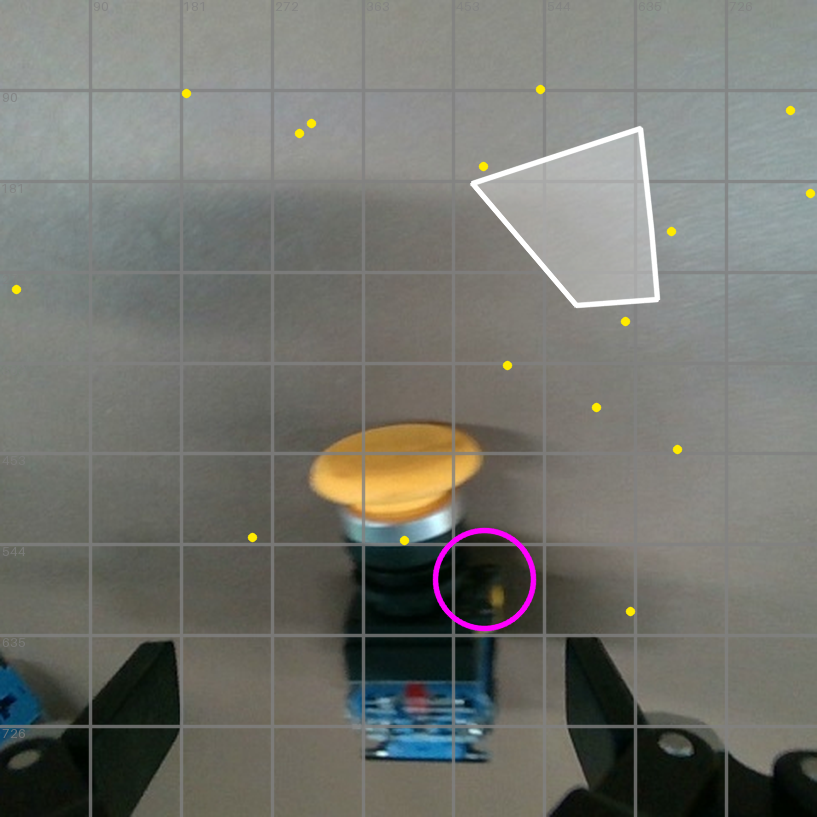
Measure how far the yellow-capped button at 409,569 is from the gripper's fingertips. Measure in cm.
3.1 cm
